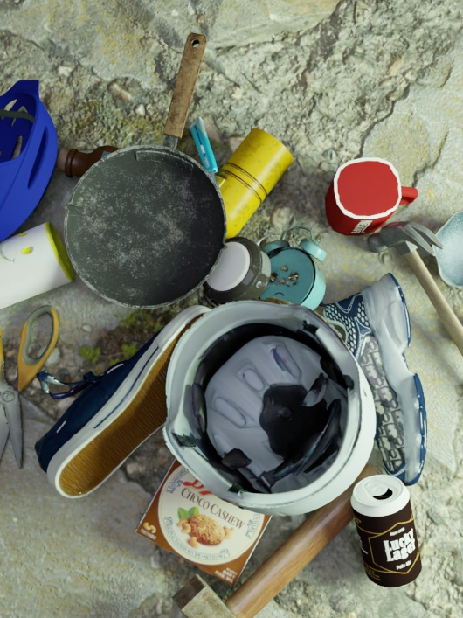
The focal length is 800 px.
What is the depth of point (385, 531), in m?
0.95
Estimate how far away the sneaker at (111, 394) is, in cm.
102.7
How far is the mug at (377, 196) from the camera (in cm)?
104.2
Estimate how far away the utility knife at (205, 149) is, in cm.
104.6
